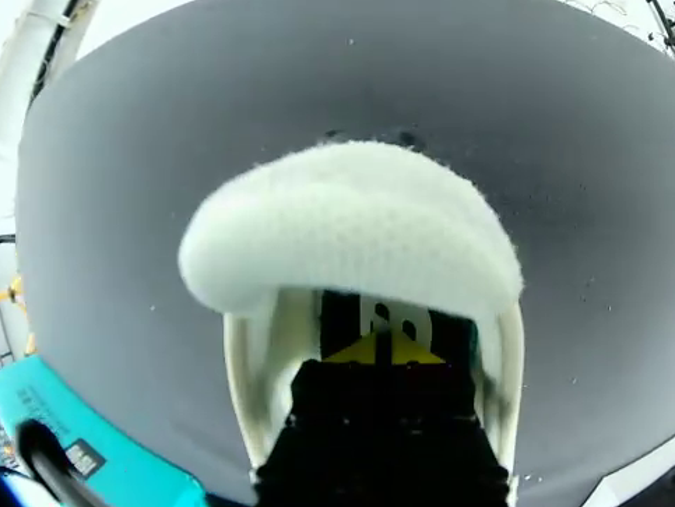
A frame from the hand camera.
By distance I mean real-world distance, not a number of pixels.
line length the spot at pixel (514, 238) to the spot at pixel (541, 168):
4.0 centimetres
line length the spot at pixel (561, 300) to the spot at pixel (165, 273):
23.6 centimetres
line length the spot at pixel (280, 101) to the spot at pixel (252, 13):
7.4 centimetres
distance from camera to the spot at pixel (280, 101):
13.8 centimetres
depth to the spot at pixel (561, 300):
12.6 centimetres
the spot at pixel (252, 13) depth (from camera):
13.4 centimetres
